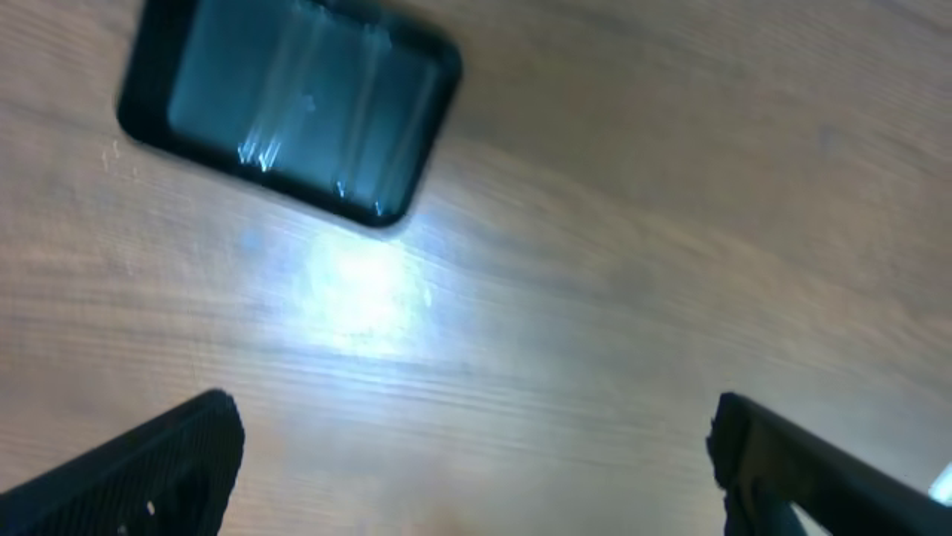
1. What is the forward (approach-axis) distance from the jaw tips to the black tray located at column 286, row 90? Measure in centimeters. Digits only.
26.2
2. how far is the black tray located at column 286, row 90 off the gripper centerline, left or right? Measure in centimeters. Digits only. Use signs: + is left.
+14.4
